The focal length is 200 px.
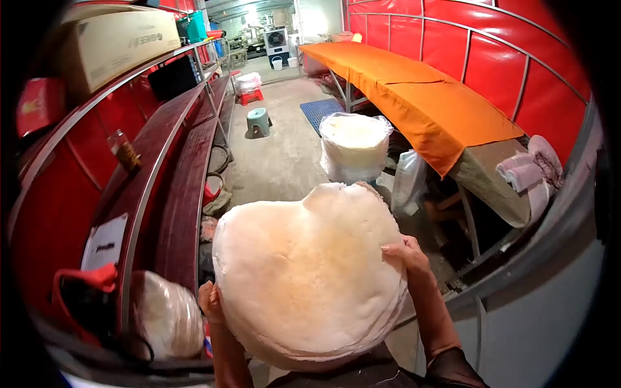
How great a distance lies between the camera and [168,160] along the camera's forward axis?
4.505ft

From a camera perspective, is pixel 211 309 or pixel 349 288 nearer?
pixel 211 309

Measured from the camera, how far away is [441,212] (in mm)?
1433

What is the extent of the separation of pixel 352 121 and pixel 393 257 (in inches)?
45.53

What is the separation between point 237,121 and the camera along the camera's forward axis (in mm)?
2852

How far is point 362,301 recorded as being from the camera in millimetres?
304

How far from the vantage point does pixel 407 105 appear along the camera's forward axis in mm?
1129

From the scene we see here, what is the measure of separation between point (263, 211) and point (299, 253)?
0.127m

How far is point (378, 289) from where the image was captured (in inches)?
11.79

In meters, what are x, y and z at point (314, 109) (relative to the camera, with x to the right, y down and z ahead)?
(0.110, -1.267, 2.739)

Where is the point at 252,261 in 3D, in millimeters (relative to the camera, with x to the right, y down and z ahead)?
(-93, 111, 313)

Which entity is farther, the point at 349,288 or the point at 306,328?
the point at 349,288

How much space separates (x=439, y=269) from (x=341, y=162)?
112.8cm

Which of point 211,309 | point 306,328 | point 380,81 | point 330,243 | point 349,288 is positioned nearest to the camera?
point 211,309

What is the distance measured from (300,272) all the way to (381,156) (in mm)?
1116

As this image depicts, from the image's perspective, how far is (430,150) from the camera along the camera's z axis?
101.4cm

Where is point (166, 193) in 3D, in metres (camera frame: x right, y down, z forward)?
(-0.951, -0.015, 1.097)

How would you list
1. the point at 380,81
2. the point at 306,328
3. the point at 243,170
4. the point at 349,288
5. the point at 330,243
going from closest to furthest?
the point at 306,328, the point at 349,288, the point at 330,243, the point at 380,81, the point at 243,170

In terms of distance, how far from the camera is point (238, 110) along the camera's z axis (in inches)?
114.43

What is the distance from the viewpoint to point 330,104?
279.5 cm

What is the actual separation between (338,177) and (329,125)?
38.0 centimetres

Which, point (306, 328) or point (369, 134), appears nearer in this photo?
point (306, 328)

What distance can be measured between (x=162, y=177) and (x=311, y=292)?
1459 mm
